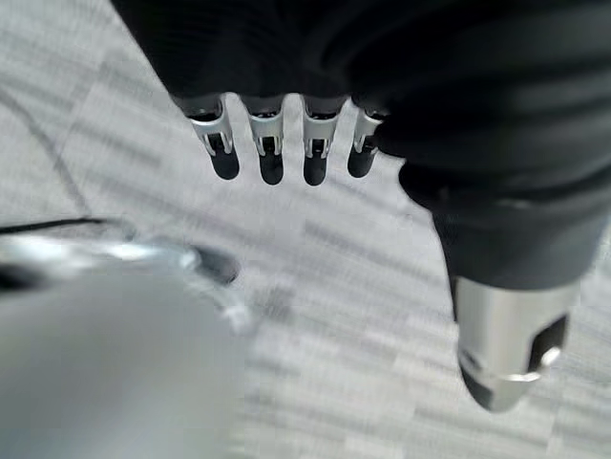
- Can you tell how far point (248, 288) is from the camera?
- 25 inches.
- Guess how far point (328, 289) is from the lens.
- 26 inches.
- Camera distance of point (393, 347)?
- 28 inches.
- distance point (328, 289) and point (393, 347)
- 9 inches.
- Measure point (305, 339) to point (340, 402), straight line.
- 7 inches.
